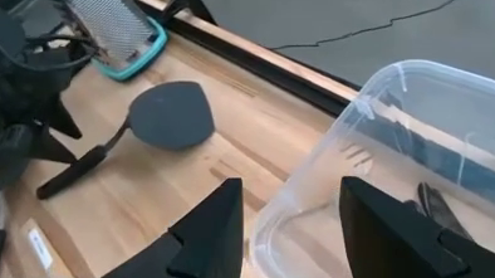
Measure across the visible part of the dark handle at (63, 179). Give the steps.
Actual size ≈ 12.2 cm
Edges: (39, 197), (106, 149)
Apparent size = √((106 - 39)² + (197 - 149)²) = 82 px
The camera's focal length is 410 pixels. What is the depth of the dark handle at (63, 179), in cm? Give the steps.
Depth = focal length × actual size / apparent size = 410 × 12.2 / 82 = 61.0 cm
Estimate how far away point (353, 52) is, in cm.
174.6
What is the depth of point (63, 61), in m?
0.461
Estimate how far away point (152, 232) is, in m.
0.480
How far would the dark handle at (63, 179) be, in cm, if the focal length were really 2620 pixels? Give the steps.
Depth = focal length × actual size / apparent size = 2620 × 12.2 / 82 = 389.8 cm
